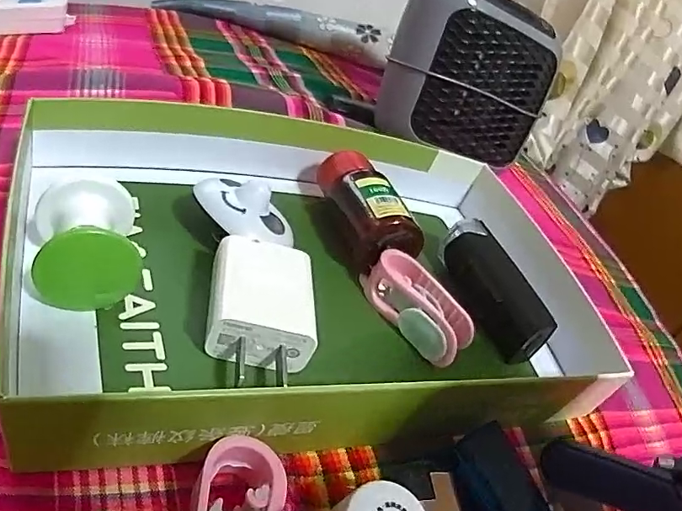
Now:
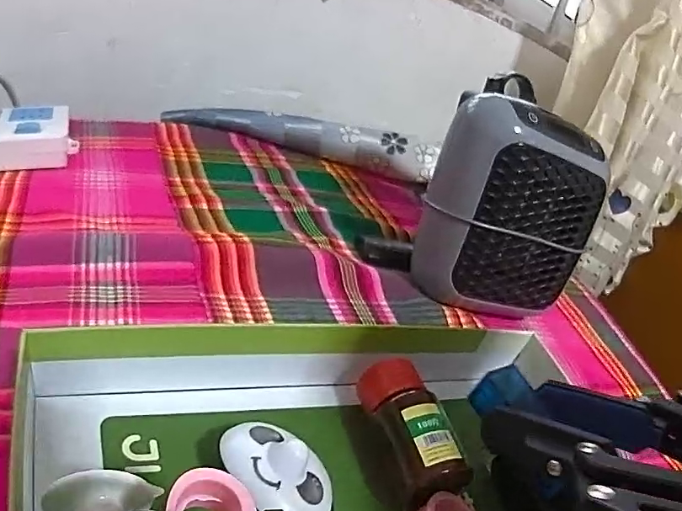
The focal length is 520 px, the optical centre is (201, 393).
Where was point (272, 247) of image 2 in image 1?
[247, 89]
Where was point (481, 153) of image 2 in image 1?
[435, 15]
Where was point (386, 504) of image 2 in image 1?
[344, 265]
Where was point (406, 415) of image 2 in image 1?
[358, 184]
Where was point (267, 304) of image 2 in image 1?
hidden
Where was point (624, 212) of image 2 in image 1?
[601, 142]
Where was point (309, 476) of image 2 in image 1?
[272, 214]
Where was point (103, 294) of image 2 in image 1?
hidden
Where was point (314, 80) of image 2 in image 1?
out of view
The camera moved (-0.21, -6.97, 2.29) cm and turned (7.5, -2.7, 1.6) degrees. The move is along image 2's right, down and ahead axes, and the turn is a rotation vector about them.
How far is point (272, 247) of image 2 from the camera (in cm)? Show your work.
In image 1: (247, 89)
Lens distortion: too large to triangulate
Estimated depth ~ 28.0 cm
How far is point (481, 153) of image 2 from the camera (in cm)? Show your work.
In image 1: (435, 15)
Lens distortion: too large to triangulate
Estimated depth ~ 21.4 cm
